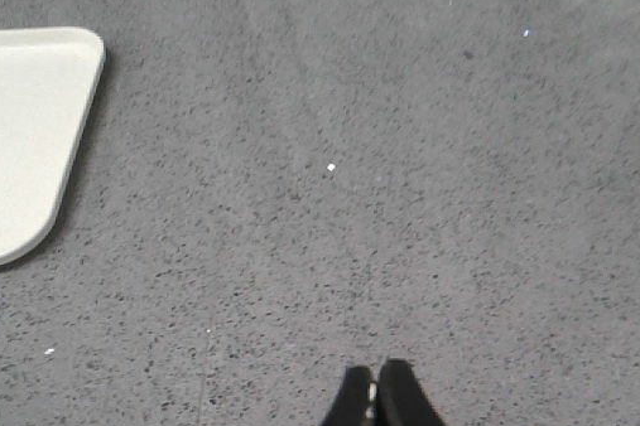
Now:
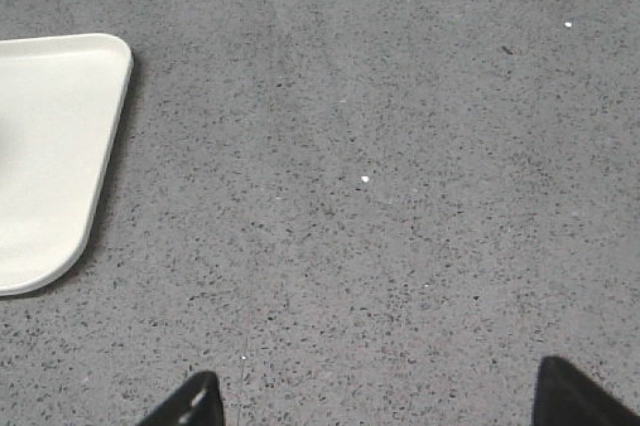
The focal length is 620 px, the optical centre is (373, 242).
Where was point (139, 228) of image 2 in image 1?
[107, 210]
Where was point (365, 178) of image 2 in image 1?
[331, 166]
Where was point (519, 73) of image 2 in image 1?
[479, 75]
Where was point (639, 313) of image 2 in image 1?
[588, 290]
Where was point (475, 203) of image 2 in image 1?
[436, 191]
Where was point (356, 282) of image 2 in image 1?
[320, 262]
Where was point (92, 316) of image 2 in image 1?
[59, 291]
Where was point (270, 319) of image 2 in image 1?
[236, 295]
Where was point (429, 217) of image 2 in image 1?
[392, 203]
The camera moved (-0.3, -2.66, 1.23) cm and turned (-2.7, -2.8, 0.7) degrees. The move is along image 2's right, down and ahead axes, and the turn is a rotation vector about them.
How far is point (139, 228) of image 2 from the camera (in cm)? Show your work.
In image 1: (107, 210)
Lens distortion: small
With the camera's turn undone = (107, 210) rotated by (2.7, 2.8, -0.7) degrees = (141, 185)
Parallax in y = 185 - 228 = -43 px
Pixels from centre = 185 - 242 = -57 px
Depth = (focal length · move down - pixels from centre · move ahead) / parallax = (620 · (-2.66) - (-57) · 1.23) / (-43) = (-1649.2 - (-70.11)) / (-43) = -1579.09 / (-43) = 36.7 cm
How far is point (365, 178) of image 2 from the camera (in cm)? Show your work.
In image 1: (331, 166)
Lens distortion: small
With the camera's turn undone = (331, 166) rotated by (2.7, 2.8, -0.7) degrees = (360, 137)
Parallax in y = 137 - 178 = -41 px
Pixels from centre = 137 - 242 = -105 px
Depth = (focal length · move down - pixels from centre · move ahead) / parallax = (620 · (-2.66) - (-105) · 1.23) / (-41) = (-1649.2 - (-129.15)) / (-41) = -1520.05 / (-41) = 37.1 cm
